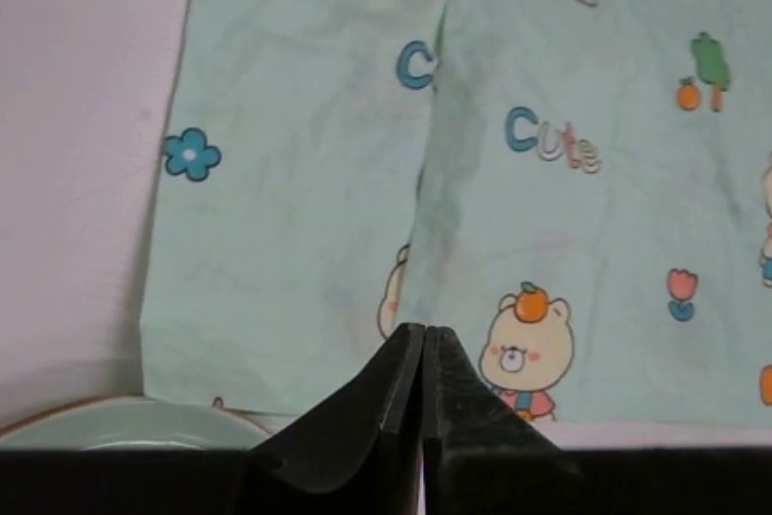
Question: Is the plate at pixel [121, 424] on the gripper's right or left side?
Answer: left

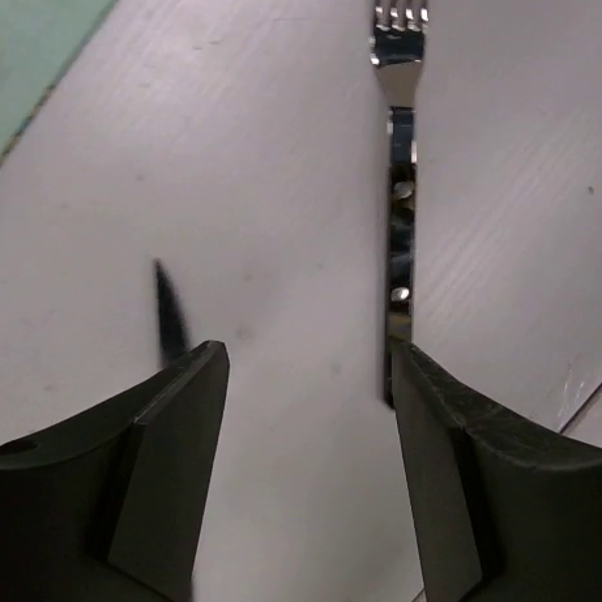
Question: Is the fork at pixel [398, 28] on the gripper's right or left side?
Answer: right

